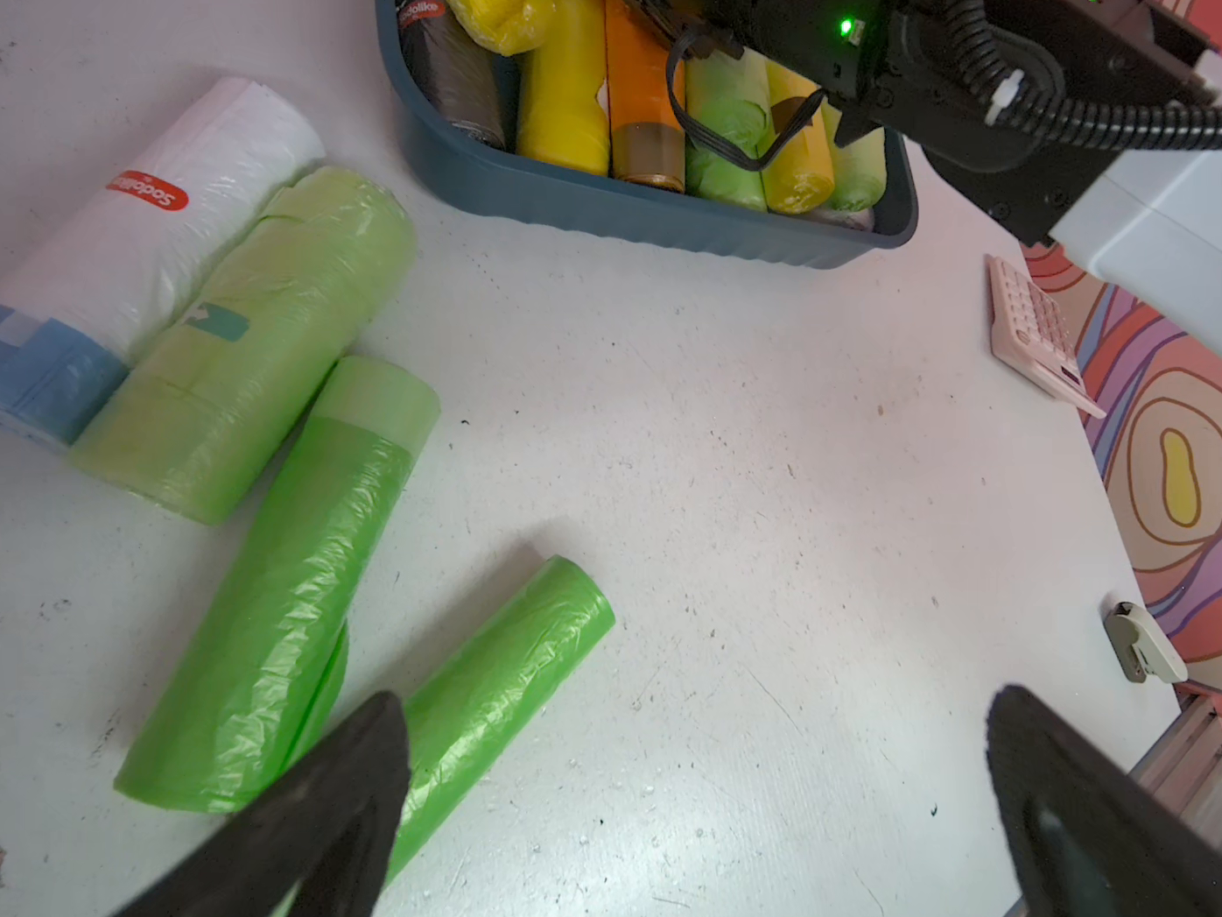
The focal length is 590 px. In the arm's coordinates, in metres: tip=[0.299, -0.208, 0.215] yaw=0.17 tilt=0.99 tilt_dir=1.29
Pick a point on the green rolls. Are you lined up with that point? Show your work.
Green rolls: at (501, 688)
Where the gripper would land, going straight down: (454, 682)
Error right in the picture ≈ 0.018 m
Error up in the picture ≈ -0.002 m
Picture right, in the arm's axes = (cos(yaw), sin(yaw)) = (cos(0.17), sin(0.17)) = (0.986, 0.169)
Picture up, in the arm's axes = (-sin(yaw), cos(yaw)) = (-0.169, 0.986)
Move = error right × picture right + error up × picture up = 0.018 × (0.986, 0.169) + (-0.002) × (-0.169, 0.986) = (0.018, 0.001) m
Goal = tip + move = (0.299, -0.208) + (0.018, 0.001) = (0.317, -0.207) m
Distance to move = √(0.018² + 0.001²) = 0.018 m
Lined up (within 0.02 m)? 0.018 < 0.02, so yes
